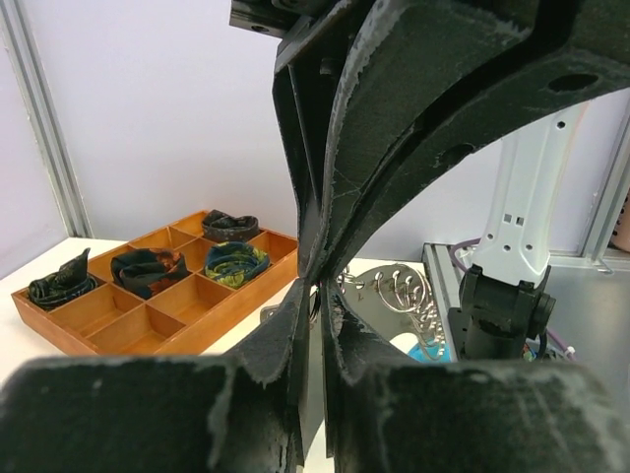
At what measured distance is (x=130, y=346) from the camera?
1.597 feet

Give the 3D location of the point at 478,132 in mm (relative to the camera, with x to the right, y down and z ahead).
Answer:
(36, -24, 88)

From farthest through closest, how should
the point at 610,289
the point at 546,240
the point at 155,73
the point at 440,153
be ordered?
the point at 155,73, the point at 610,289, the point at 546,240, the point at 440,153

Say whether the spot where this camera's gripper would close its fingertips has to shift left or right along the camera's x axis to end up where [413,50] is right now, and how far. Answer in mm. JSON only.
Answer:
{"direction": "right", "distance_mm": 18}

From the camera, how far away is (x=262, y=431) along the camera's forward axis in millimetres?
54

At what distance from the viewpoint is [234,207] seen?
2.504 ft

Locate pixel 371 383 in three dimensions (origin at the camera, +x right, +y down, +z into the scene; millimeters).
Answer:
(5, 15, 39)

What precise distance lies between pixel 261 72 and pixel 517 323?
538 mm

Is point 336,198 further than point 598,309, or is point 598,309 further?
point 598,309

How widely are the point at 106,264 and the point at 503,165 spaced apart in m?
0.578

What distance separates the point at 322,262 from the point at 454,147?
0.199 ft

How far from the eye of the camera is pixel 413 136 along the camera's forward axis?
0.092 m

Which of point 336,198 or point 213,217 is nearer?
point 336,198

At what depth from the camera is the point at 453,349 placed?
0.491 metres

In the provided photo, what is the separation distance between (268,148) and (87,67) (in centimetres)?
35.1

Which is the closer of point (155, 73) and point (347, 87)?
point (347, 87)

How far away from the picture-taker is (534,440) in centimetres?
2.9

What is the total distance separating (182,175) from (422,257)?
1.626 feet

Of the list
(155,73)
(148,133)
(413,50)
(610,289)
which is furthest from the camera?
(148,133)

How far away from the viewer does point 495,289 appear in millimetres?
383

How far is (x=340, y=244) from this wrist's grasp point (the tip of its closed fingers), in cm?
2.7

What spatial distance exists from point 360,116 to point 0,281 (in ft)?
2.557

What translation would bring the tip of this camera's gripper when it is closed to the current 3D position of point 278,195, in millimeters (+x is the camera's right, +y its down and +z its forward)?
(-80, -96, 591)

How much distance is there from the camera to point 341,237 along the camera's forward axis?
0.127 m

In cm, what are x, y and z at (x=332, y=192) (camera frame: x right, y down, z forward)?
(0.3, -1.2, 10.6)

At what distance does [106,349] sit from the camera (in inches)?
18.07

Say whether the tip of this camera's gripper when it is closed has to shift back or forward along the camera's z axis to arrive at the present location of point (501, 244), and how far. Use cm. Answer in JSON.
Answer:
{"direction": "forward", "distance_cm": 21.5}
